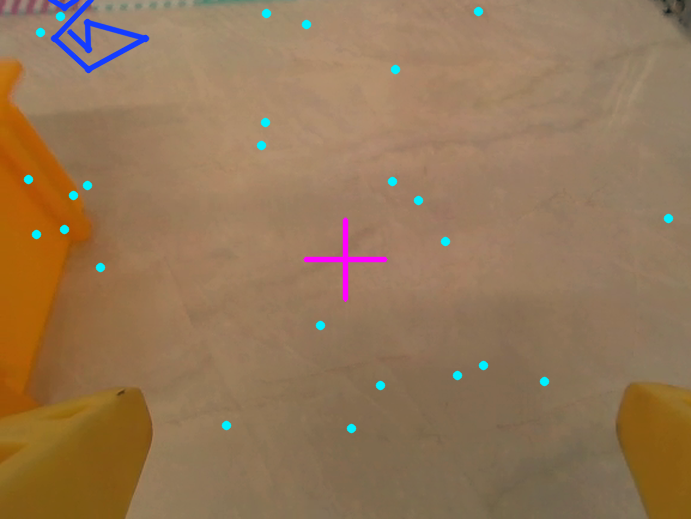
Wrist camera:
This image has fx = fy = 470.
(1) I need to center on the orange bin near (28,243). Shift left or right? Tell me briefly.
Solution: left
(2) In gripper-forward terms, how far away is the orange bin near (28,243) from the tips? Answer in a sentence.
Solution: That'd be 3.9 inches.
